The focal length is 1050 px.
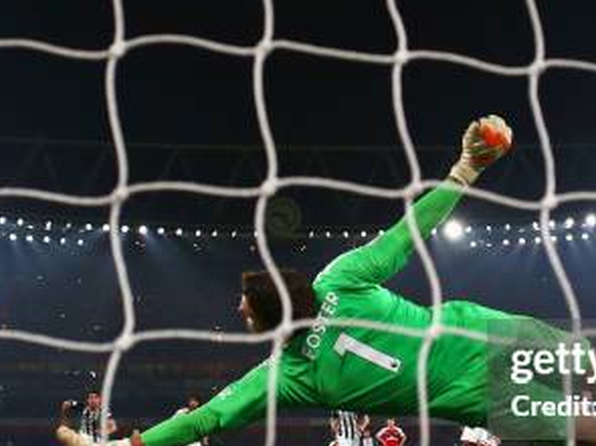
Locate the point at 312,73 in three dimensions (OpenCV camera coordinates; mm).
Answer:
(307, -3132, 22072)

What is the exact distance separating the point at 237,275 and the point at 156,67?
11320 millimetres

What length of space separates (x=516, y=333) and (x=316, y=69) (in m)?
18.1

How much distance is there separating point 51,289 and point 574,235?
1513 centimetres

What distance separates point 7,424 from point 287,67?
14.0 meters

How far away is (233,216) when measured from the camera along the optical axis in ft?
94.0

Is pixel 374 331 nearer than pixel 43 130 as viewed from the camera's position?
Yes

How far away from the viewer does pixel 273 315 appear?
13.4 ft

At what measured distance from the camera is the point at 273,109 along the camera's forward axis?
23.2 m

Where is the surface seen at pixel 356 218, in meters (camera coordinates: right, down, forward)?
(1.53, -0.10, 27.15)

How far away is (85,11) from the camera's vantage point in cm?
1939

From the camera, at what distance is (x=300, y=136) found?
24.6m

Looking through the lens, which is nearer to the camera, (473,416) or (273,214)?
(473,416)

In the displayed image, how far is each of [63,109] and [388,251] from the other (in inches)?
782

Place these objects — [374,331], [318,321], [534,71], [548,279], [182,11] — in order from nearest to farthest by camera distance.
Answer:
[318,321] < [534,71] < [374,331] < [182,11] < [548,279]

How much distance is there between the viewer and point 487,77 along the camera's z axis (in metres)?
21.7

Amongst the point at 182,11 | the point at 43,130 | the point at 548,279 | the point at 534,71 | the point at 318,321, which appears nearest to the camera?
the point at 318,321

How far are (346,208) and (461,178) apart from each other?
22.5 metres

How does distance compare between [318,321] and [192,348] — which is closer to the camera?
[318,321]

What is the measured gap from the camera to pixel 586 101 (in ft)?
72.8

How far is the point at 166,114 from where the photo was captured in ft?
77.7

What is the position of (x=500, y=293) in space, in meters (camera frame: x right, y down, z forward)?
(5.80, 2.03, 29.63)

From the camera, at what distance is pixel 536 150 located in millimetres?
24017
